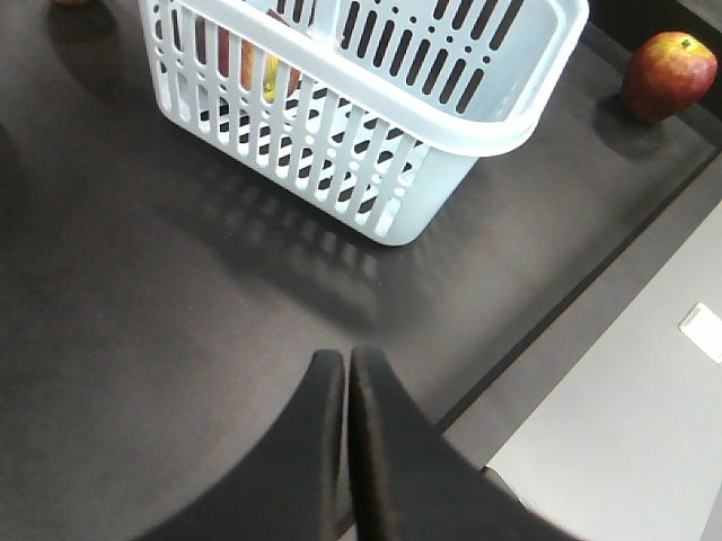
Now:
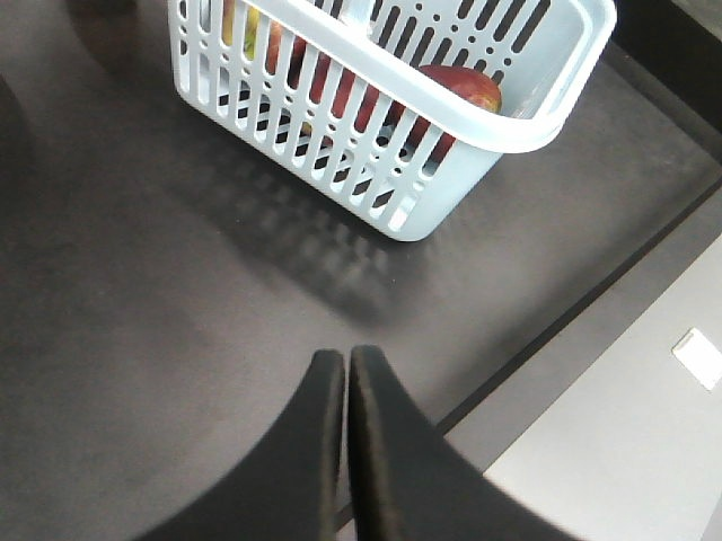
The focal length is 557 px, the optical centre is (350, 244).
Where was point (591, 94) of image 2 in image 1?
[572, 78]
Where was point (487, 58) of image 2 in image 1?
[466, 57]
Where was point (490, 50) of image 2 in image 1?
[468, 48]
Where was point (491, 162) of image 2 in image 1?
[468, 166]
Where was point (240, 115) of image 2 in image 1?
[222, 129]
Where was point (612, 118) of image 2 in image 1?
[596, 103]
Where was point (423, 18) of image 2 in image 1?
[400, 21]
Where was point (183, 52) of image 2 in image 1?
[163, 72]
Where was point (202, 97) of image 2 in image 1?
[184, 114]
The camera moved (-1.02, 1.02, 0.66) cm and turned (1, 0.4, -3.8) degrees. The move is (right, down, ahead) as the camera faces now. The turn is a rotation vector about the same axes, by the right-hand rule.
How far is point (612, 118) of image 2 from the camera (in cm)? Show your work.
Match in image 1: (596, 103)
Lens distortion: small
Corrected for the turn = (596, 103) rotated by (-1, -0.4, 3.8) degrees = (599, 130)
Parallax in x = 599 - 612 = -13 px
Pixels from centre = 599 - 350 = 249 px
Depth = (focal length · move right - pixels from centre · move ahead) / parallax = (557 · (-1.02) - 249 · 0.66) / (-13) = (-568.14 - 164.34) / (-13) = -732.48 / (-13) = 56.3 cm
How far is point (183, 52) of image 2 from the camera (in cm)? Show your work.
Match in image 1: (163, 72)
Lens distortion: small
Corrected for the turn = (163, 72) rotated by (-1, -0.4, 3.8) degrees = (171, 70)
Parallax in y = 70 - 52 = 18 px
Pixels from centre = 70 - 244 = -174 px
Depth = (focal length · move down - pixels from centre · move ahead) / parallax = (557 · 1.02 - (-174) · 0.66) / 18 = (568.14 - (-114.84)) / 18 = 682.98 / 18 = 37.9 cm
